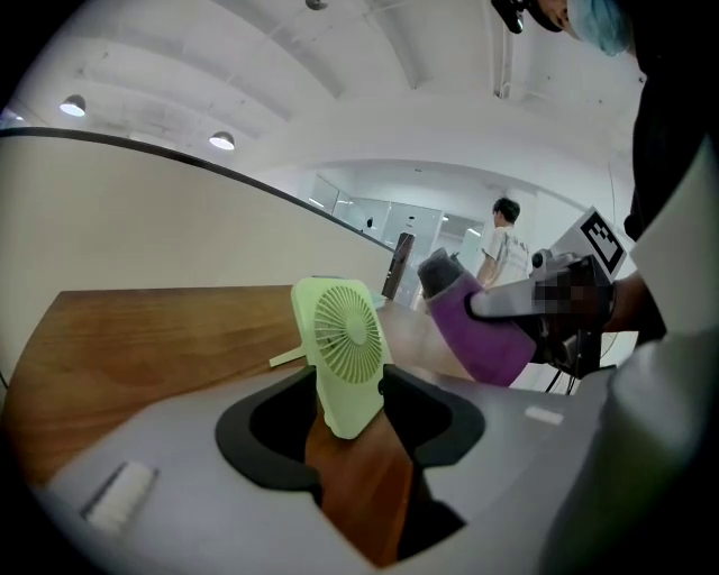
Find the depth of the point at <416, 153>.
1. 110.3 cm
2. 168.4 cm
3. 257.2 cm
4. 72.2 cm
2. 168.4 cm

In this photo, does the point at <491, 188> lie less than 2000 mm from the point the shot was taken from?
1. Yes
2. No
2. No

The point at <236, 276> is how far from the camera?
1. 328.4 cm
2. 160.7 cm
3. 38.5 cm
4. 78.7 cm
3. 38.5 cm

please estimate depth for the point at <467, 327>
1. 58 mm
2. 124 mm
2. 124 mm

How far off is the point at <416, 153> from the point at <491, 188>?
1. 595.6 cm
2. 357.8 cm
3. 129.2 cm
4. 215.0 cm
4. 215.0 cm

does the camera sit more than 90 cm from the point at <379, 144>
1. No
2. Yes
2. Yes

